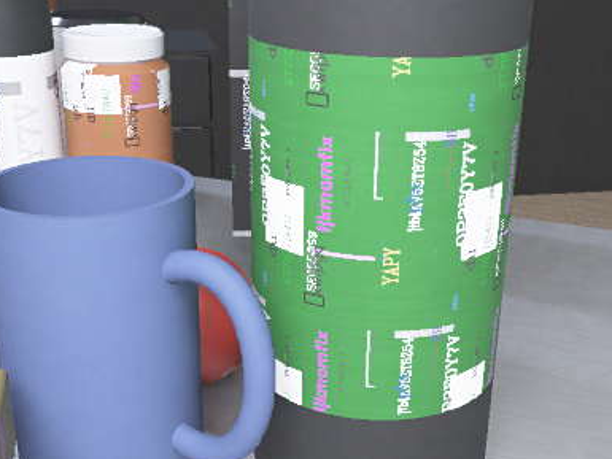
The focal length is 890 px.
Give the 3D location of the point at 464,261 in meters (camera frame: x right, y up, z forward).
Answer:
(0.049, -0.010, 0.272)

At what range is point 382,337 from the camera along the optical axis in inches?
10.78

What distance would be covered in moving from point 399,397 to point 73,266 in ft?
0.356

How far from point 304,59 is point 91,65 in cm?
26.6

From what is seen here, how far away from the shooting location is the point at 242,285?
263mm

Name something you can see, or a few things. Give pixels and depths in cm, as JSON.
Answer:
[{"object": "mug", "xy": [112, 337], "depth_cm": 26.8}]

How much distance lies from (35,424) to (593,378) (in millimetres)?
240

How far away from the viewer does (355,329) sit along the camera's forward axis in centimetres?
27.4

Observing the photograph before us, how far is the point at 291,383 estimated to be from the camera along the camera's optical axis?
0.292m

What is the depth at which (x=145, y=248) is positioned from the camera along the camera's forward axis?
10.43 inches

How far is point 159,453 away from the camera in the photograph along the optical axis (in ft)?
0.952

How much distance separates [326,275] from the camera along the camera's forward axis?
271 millimetres

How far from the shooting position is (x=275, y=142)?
27.0cm

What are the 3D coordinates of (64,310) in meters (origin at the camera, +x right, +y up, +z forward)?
(-0.071, -0.024, 0.263)

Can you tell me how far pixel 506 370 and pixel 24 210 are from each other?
0.219m
